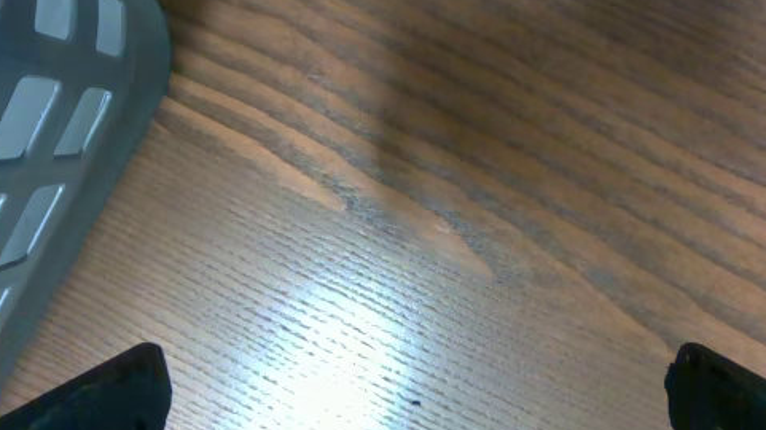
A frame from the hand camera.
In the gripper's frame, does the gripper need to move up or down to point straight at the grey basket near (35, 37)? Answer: up
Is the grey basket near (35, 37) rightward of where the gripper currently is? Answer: no
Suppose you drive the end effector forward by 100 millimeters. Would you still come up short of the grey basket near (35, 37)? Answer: no
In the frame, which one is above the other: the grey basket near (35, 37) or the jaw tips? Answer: the grey basket near (35, 37)
